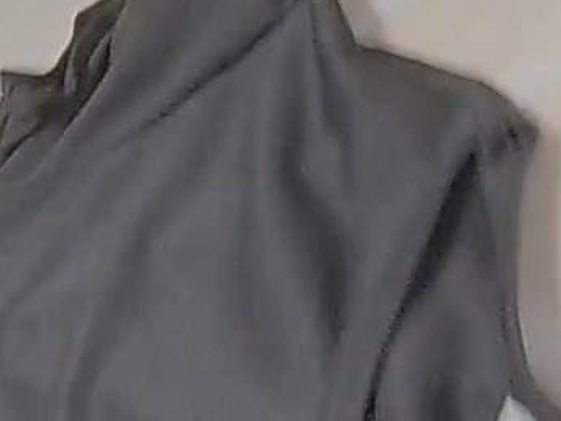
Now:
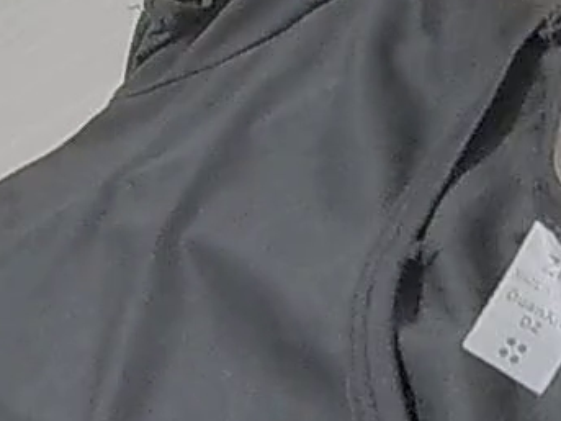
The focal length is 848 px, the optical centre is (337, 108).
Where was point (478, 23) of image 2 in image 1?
[393, 127]
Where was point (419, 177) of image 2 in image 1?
[356, 329]
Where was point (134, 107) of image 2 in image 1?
[8, 211]
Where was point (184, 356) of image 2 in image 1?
out of view
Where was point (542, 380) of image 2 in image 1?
out of view
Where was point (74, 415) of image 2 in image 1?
out of view
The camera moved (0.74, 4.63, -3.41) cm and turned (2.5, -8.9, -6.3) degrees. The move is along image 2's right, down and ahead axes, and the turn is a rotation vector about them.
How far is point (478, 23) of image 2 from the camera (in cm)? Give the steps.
Match in image 1: (393, 127)
Lens distortion: small
With the camera's turn undone = (393, 127) rotated by (-2.5, 8.9, 6.3) degrees = (523, 178)
Parallax in y = 178 - 23 = 155 px
Pixels from centre = 178 - 108 = 70 px
Depth = (focal length · move down - pixels from centre · move ahead) / parallax = (848 · 4.63 - 70 · (-3.41)) / 155 = (3926.24 - (-238.7)) / 155 = 4164.94 / 155 = 26.9 cm
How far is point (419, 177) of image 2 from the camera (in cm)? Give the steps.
Match in image 1: (356, 329)
Lens distortion: small
With the camera's turn undone = (356, 329) rotated by (-2.5, 8.9, 6.3) degrees = (463, 380)
Parallax in y = 380 - 177 = 203 px
Pixels from centre = 380 - 108 = 272 px
Depth = (focal length · move down - pixels from centre · move ahead) / parallax = (848 · 4.63 - 272 · (-3.41)) / 203 = (3926.24 - (-927.52)) / 203 = 4853.76 / 203 = 23.9 cm
